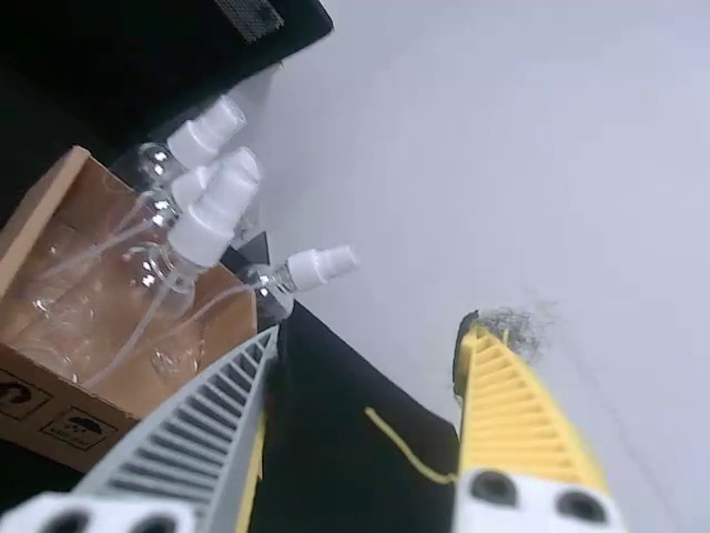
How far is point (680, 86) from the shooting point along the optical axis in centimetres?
83.6

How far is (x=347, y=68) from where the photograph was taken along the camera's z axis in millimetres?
1273

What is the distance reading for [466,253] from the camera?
3.330 feet

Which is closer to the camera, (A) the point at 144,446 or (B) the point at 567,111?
(A) the point at 144,446

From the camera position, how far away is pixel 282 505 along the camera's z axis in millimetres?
357

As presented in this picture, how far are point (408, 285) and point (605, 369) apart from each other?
1.303 ft

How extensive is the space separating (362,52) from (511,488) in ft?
4.249

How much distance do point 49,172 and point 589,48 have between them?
956 mm

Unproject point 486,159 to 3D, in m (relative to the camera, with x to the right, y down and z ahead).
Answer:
(0.287, -0.202, 1.010)

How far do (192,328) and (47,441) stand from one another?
15.3cm

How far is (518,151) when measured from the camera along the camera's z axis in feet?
3.184

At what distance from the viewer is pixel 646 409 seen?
31.86 inches

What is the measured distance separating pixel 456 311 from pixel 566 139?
380mm

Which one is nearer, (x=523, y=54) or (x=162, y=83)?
(x=162, y=83)

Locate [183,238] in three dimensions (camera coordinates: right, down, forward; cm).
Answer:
(-6.7, -0.9, 21.1)

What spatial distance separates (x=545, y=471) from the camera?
0.087 metres

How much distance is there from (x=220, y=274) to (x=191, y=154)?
123 millimetres

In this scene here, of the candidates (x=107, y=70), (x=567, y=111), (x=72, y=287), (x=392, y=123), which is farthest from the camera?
(x=392, y=123)

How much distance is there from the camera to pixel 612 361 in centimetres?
84.4

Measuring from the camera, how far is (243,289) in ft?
1.035

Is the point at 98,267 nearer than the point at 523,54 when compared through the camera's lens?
Yes

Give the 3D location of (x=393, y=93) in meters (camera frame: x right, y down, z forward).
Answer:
(0.117, -0.388, 1.175)

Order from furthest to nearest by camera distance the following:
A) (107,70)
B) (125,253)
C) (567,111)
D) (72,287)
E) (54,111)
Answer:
(567,111) > (107,70) > (54,111) > (72,287) > (125,253)
